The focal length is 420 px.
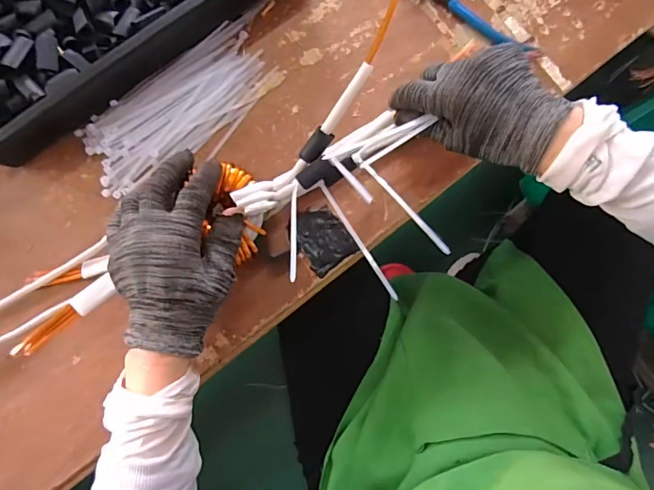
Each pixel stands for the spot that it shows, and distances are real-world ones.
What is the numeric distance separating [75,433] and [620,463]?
1.681 ft

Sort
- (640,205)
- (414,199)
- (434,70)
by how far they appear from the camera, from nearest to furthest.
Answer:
(640,205)
(434,70)
(414,199)

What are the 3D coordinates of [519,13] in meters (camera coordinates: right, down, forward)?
(0.196, -0.237, 0.409)

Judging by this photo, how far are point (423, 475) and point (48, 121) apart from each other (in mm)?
458

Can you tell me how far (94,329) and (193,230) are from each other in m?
0.17

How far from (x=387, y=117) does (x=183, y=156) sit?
0.17 m

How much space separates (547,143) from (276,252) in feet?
0.81

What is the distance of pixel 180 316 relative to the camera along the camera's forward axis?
1.046ft

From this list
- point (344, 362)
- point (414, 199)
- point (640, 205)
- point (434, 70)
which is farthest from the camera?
point (344, 362)

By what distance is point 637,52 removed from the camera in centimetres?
110.3

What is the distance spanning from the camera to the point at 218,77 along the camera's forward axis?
16.24 inches

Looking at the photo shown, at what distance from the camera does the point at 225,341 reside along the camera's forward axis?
1.299ft

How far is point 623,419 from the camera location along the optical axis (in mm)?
470

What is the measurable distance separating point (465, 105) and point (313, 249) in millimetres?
184

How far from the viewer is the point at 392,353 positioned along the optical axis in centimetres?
49.7

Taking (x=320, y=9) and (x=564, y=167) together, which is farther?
(x=320, y=9)

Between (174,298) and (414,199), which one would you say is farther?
(414,199)

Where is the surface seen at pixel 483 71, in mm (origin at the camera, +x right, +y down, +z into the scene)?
(114, -127, 296)

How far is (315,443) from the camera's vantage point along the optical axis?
51.7 cm

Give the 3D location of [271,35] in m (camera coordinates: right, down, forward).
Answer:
(-0.055, -0.211, 0.417)

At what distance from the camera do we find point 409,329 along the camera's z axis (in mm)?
514

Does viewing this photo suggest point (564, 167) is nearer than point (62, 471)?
Yes

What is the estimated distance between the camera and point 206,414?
114.4cm
